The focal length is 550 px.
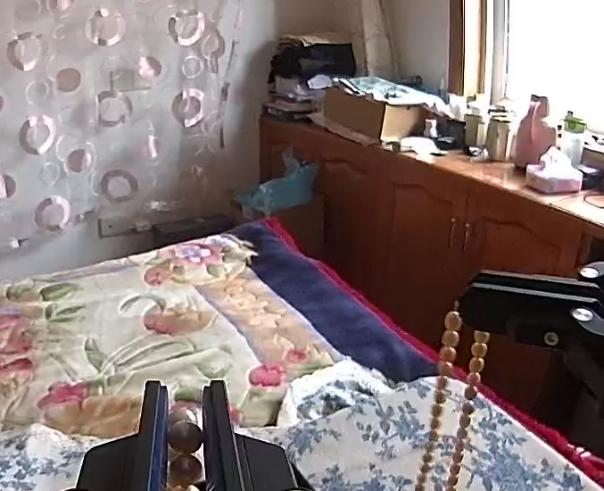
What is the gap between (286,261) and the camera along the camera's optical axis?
149.5cm

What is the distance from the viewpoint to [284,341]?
1.16 meters

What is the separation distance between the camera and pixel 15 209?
1894 millimetres

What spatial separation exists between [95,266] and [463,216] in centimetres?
107.1

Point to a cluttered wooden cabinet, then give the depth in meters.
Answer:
[455,208], 1.634 meters

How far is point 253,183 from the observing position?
2459 mm

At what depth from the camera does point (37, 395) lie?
90.4 cm

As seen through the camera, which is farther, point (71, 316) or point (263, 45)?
point (263, 45)

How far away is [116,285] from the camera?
132.3 cm

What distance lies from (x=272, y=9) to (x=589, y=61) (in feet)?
4.40

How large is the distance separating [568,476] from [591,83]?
64.28 inches

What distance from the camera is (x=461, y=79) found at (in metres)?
1.99

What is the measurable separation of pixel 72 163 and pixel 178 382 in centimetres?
131.7

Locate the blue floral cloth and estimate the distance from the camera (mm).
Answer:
(500, 458), 471 mm

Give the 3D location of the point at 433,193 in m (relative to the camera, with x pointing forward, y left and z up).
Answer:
(1.697, -0.417, 0.163)

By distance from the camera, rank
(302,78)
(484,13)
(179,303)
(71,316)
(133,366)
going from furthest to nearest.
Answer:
(302,78), (484,13), (179,303), (71,316), (133,366)

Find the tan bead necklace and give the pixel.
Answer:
[450, 422]

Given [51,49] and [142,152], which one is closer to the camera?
[51,49]

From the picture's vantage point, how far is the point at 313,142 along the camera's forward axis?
2.13 m

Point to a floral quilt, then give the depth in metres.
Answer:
[53,333], 1.110 metres

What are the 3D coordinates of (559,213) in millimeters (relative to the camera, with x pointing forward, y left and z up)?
(1333, -685, 85)
